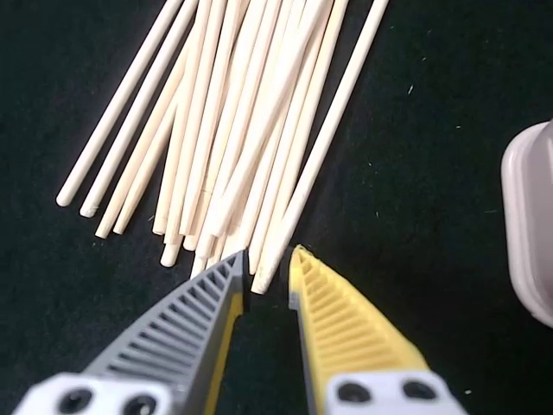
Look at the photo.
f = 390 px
camera range to the spot at pixel (320, 399) - 0.076 m
depth reading for the spot at pixel (19, 44) - 0.189 m
shallower of the spot at pixel (409, 172) and the spot at pixel (201, 360) - The spot at pixel (201, 360)
which nearer the spot at pixel (219, 98) vs the spot at pixel (48, 388) - The spot at pixel (48, 388)
